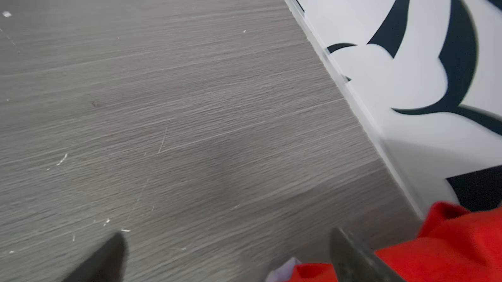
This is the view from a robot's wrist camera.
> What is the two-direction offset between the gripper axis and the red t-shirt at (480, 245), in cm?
14.3 right and 2.8 down
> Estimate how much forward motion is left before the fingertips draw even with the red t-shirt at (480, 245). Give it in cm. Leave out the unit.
1.3
